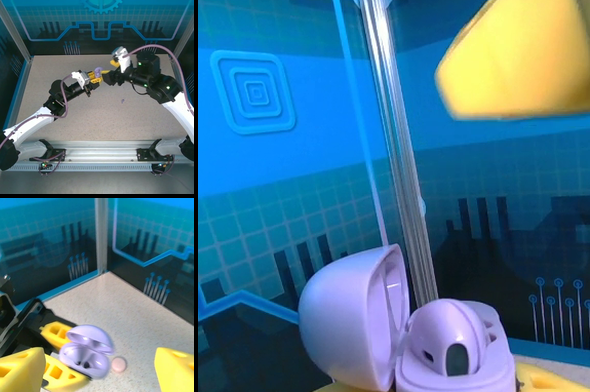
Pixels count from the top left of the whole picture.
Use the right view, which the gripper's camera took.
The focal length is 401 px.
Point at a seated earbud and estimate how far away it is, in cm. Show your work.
Location: (454, 354)
Edges: (407, 337), (485, 337)
Apparent size = 485 − 407 = 78 px
True size ≈ 1.3 cm
Depth = focal length × true size ÷ apparent size = 401 × 1.3 ÷ 78 = 6.7 cm
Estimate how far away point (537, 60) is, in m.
0.127
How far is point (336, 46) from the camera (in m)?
0.717
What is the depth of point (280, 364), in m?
0.632
